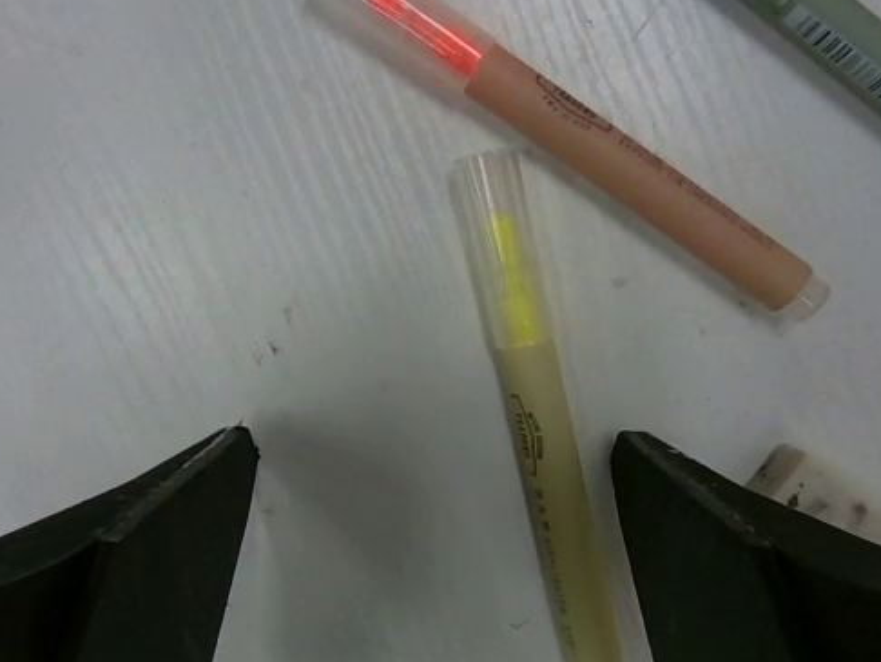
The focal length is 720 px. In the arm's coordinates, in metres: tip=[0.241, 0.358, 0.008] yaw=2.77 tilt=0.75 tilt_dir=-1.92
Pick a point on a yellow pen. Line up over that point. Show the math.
Yellow pen: pixel (535, 494)
Where the gripper would land: (429, 442)
Offset right in the picture ≈ 0.022 m
Offset up in the picture ≈ -0.011 m
Picture right, in the arm's axes = (cos(yaw), sin(yaw)) = (cos(2.77), sin(2.77)) = (-0.932, 0.363)
Picture up, in the arm's axes = (-sin(yaw), cos(yaw)) = (-0.363, -0.932)
Move = offset right × picture right + offset up × picture up = 0.022 × (-0.932, 0.363) + (-0.011) × (-0.363, -0.932) = (-0.017, 0.018) m
Goal = tip + move = (0.241, 0.358) + (-0.017, 0.018) = (0.224, 0.376) m
Length of the move = √((-0.017)² + 0.018²) = 0.025 m
Lined up already (within 0.02 m)? 0.025 ≥ 0.02, so no
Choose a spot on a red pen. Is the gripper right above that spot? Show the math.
Red pen: pixel (580, 151)
Where the gripper would land: (429, 442)
Offset right in the picture ≈ 0.031 m
Offset up in the picture ≈ 0.059 m
Picture right, in the arm's axes = (cos(yaw), sin(yaw)) = (cos(2.77), sin(2.77)) = (-0.932, 0.363)
Picture up, in the arm's axes = (-sin(yaw), cos(yaw)) = (-0.363, -0.932)
Move = offset right × picture right + offset up × picture up = 0.031 × (-0.932, 0.363) + 0.059 × (-0.363, -0.932) = (-0.050, -0.044) m
Goal = tip + move = (0.241, 0.358) + (-0.050, -0.044) = (0.191, 0.314) m
Length of the move = √((-0.050)² + (-0.044)²) = 0.067 m
Lined up (within 0.02 m)? 0.067 ≥ 0.02, so no
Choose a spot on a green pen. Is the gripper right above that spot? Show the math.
Green pen: pixel (834, 40)
Where the gripper would land: (429, 442)
Offset right in the picture ≈ 0.077 m
Offset up in the picture ≈ 0.078 m
Picture right, in the arm's axes = (cos(yaw), sin(yaw)) = (cos(2.77), sin(2.77)) = (-0.932, 0.363)
Picture up, in the arm's axes = (-sin(yaw), cos(yaw)) = (-0.363, -0.932)
Move = offset right × picture right + offset up × picture up = 0.077 × (-0.932, 0.363) + 0.078 × (-0.363, -0.932) = (-0.100, -0.045) m
Goal = tip + move = (0.241, 0.358) + (-0.100, -0.045) = (0.141, 0.313) m
Length of the move = √((-0.100)² + (-0.045)²) = 0.110 m
Lined up (within 0.02 m)? 0.110 ≥ 0.02, so no
